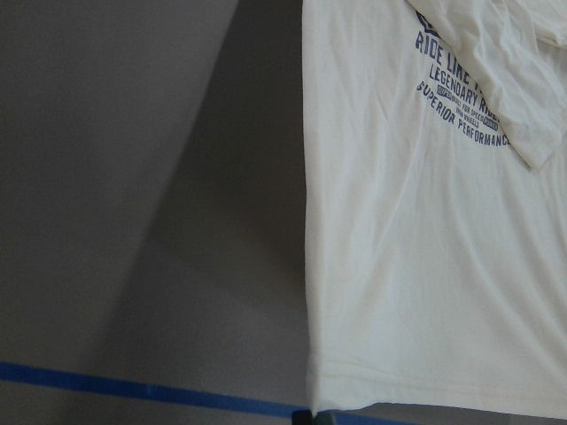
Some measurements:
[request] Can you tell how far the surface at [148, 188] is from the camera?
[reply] 0.261 metres
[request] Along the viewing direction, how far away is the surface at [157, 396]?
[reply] 0.260 metres
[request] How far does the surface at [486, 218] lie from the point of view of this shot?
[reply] 0.380 metres
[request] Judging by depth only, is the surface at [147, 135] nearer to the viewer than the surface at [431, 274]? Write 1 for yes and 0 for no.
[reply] 1
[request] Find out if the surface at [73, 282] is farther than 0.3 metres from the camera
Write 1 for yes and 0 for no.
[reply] 0
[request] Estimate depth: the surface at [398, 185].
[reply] 0.310 metres
